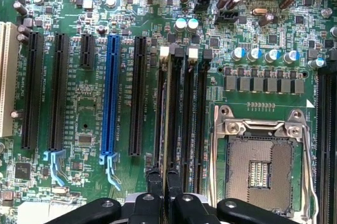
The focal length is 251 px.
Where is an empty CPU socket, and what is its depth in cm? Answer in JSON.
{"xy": [260, 166], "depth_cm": 18.9}
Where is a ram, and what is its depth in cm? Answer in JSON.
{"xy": [162, 112], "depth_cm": 19.2}
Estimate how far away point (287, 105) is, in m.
0.192
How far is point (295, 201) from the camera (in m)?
0.187
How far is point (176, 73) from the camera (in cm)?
19.1
